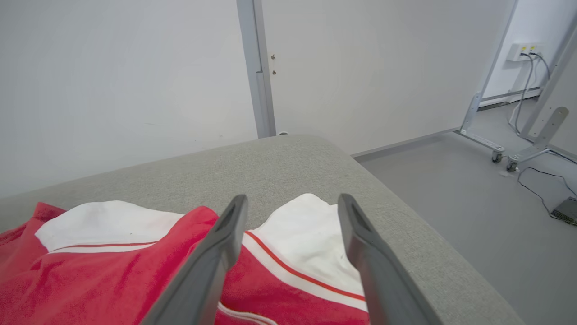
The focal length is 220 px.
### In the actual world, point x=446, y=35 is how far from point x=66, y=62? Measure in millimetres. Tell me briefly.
roughly 1069 millimeters

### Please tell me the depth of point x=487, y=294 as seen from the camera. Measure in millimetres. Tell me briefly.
194 millimeters from the camera.

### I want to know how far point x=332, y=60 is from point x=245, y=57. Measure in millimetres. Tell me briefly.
About 267 millimeters apart.

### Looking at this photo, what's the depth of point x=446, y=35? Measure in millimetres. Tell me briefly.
Approximately 758 millimeters.

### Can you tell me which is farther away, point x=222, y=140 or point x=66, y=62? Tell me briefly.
Point x=222, y=140 is further away.

